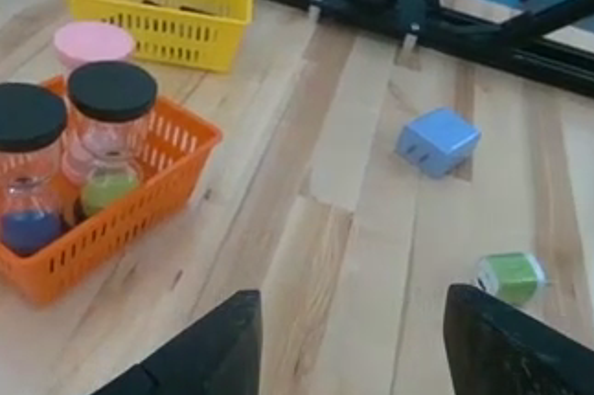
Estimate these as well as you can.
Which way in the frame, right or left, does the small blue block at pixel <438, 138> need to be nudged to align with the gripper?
Left
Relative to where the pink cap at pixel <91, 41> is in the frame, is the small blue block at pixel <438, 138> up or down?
Down
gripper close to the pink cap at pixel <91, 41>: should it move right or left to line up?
Left
